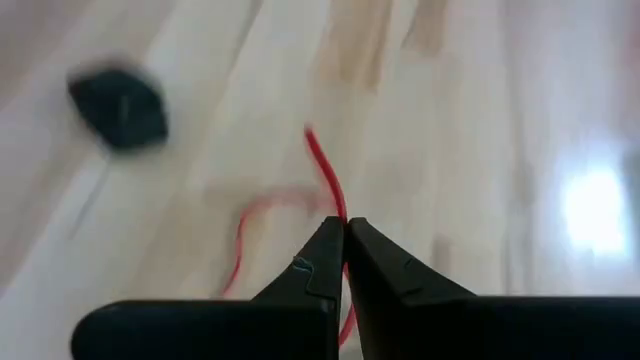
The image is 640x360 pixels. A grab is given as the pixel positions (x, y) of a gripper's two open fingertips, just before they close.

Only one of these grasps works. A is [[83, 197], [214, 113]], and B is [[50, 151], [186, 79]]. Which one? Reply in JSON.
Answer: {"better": "B", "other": "slips"}

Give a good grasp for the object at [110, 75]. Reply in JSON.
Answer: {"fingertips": [[71, 145], [175, 89]]}

